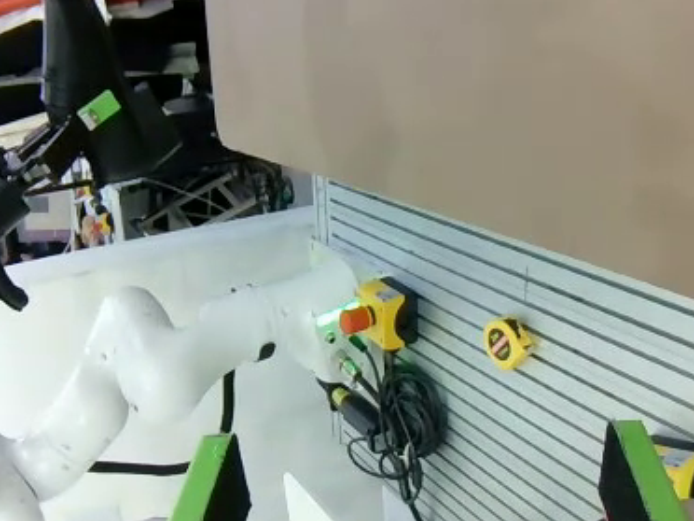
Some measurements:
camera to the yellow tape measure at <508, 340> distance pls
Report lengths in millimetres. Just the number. 756
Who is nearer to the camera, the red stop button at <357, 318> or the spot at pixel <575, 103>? spot at pixel <575, 103>
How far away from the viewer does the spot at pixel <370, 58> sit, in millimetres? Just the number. 667
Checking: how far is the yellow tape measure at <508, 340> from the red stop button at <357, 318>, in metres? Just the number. 0.251
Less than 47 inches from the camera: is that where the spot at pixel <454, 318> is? Yep.
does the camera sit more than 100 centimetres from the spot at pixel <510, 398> Nope.
